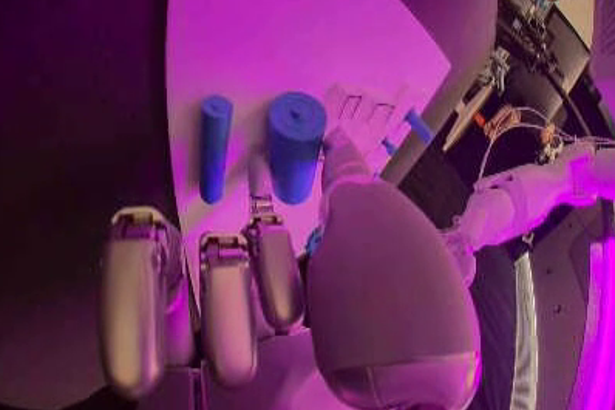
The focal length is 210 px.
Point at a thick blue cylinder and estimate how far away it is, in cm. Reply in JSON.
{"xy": [215, 110], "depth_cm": 8.1}
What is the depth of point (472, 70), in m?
0.392
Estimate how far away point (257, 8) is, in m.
0.072
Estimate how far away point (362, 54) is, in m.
0.134
